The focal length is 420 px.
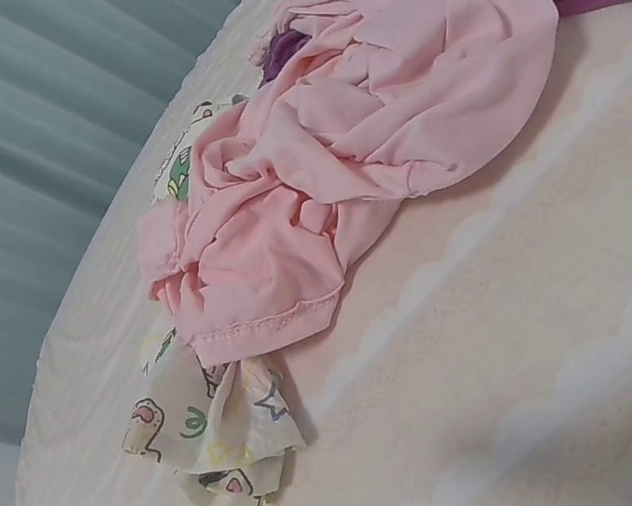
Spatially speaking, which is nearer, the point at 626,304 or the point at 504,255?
the point at 626,304

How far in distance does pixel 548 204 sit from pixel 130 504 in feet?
1.301

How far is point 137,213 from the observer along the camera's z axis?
2.576ft

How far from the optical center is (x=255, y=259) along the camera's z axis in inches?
8.85

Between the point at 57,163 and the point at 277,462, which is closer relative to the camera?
the point at 277,462

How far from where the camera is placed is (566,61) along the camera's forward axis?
17.0 centimetres

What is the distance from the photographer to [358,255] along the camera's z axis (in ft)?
0.702

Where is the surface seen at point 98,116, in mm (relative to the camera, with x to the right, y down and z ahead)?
(-757, -485, 1408)

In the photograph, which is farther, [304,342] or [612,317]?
[304,342]

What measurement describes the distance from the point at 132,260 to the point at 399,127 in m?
0.578

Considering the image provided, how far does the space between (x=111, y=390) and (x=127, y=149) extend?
48.49 inches

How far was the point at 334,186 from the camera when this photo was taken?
19.1 cm

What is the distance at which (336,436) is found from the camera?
181 millimetres

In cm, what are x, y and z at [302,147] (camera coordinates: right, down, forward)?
(-0.7, -4.9, 19.8)

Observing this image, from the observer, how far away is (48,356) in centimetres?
119.8

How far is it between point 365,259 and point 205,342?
9.3cm

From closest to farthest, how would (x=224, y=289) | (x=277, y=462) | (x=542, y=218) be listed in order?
(x=542, y=218) < (x=277, y=462) < (x=224, y=289)

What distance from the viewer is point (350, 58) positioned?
0.208 m

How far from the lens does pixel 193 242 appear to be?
0.253m

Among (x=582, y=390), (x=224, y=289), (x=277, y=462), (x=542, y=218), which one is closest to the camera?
(x=582, y=390)

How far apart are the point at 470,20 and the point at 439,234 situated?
0.094 meters

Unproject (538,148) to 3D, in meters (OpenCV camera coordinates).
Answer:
(0.091, -0.046, 0.163)

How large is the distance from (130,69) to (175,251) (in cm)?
135.1
